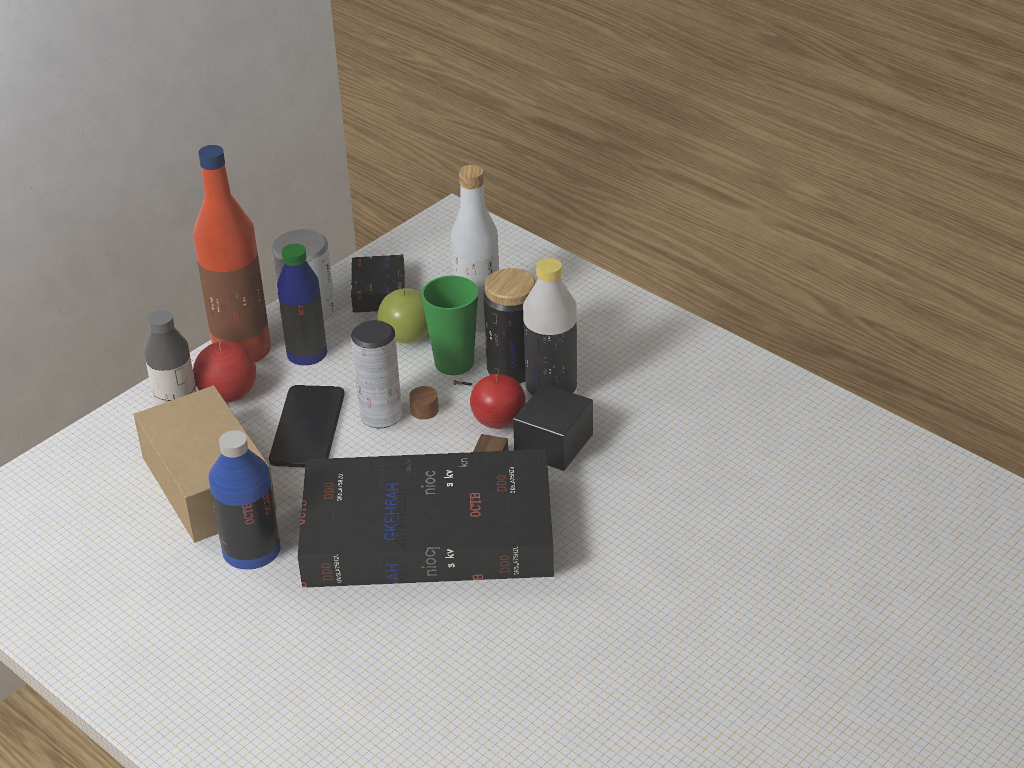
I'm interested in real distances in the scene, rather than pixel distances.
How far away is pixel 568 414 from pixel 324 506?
315 mm

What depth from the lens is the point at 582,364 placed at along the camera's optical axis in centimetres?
229.6

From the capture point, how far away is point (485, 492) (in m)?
2.042

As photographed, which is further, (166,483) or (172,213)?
(172,213)

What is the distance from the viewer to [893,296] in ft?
11.263

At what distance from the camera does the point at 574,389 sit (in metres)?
2.230

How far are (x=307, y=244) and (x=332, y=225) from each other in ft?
1.625

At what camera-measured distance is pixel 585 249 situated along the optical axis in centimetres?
358.4

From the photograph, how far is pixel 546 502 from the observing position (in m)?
2.027

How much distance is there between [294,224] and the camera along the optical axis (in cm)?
275.3

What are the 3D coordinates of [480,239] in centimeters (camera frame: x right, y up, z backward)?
(-4.0, 18.3, -226.5)

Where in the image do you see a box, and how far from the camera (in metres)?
(375, 280), 2.399 metres

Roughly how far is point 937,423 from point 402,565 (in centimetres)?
145.4

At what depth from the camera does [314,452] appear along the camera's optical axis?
7.110 feet

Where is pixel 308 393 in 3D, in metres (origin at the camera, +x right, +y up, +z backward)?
(-0.256, -0.012, -2.254)

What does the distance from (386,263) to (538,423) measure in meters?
0.423

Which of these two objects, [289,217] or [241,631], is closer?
[241,631]

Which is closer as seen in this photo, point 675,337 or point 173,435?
point 173,435

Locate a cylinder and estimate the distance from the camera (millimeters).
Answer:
(424, 402), 2208 millimeters
